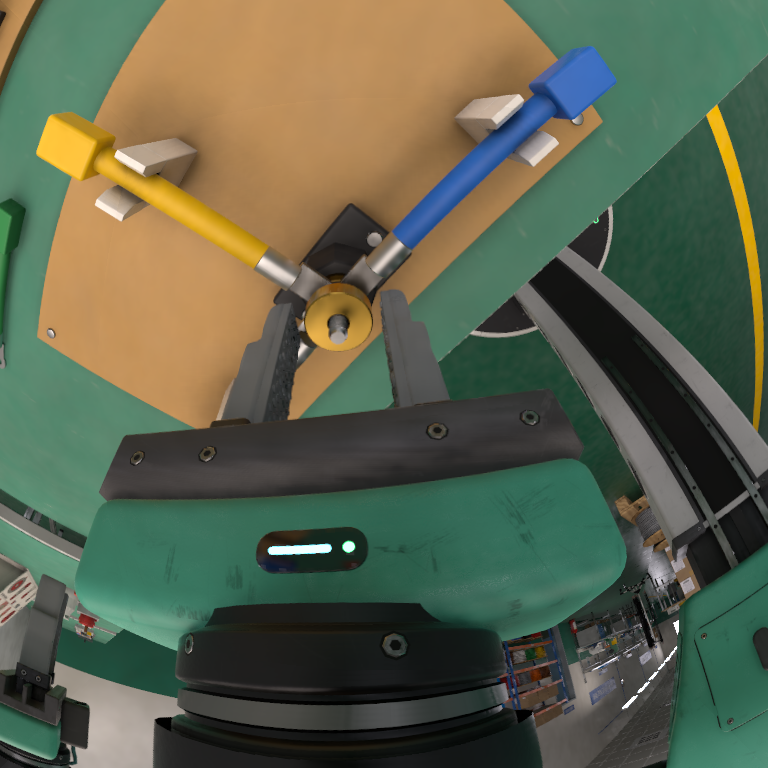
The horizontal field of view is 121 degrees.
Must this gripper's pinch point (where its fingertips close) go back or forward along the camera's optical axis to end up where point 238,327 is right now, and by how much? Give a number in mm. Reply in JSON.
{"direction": "forward", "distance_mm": 52}

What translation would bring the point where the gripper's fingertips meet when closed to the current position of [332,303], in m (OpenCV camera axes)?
(-0.001, -0.003, -0.012)

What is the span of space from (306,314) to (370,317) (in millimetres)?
27

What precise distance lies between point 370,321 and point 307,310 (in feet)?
0.09

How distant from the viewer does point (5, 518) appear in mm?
419

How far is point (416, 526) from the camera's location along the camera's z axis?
5.7cm

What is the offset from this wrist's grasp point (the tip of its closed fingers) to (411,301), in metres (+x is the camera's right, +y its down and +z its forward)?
(0.037, -0.019, 0.053)

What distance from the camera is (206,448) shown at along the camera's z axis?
0.07 meters

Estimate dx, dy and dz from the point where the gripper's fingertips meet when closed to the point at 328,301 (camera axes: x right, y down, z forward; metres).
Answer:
(-0.003, -0.004, -0.013)

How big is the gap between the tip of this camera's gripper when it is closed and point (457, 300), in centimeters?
9.5

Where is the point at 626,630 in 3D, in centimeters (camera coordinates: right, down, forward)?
(752.8, 765.2, 770.7)

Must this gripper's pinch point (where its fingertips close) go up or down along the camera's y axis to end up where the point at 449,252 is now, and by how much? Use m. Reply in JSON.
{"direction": "up", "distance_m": 0.044}

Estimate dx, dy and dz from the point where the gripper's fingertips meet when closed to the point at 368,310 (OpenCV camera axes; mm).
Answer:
(14, 0, -8)

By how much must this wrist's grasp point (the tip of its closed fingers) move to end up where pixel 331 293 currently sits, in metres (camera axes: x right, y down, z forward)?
(-0.001, -0.006, -0.015)

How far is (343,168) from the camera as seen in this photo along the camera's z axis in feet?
0.52

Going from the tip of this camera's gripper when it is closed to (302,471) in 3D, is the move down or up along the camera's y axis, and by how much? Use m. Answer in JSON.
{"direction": "down", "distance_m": 0.048}

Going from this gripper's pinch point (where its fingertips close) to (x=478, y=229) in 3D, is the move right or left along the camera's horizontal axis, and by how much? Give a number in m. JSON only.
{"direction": "right", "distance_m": 0.073}

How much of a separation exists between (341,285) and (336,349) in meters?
0.03

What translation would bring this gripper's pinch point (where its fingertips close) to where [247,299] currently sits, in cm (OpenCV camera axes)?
(-6.0, -1.9, 4.1)

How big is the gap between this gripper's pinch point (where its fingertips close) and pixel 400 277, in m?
0.06
